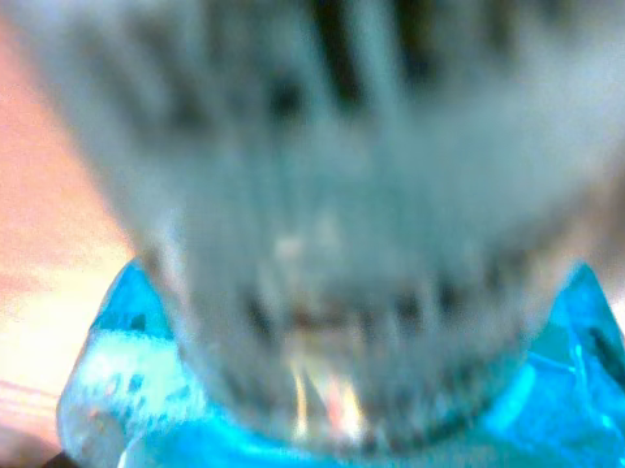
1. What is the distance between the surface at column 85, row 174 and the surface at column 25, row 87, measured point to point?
1.9 centimetres.
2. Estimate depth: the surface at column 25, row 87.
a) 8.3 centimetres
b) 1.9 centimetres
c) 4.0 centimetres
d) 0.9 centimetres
a
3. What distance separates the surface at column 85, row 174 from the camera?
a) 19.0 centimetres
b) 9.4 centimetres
b
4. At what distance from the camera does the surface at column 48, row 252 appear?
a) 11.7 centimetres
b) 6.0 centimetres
a
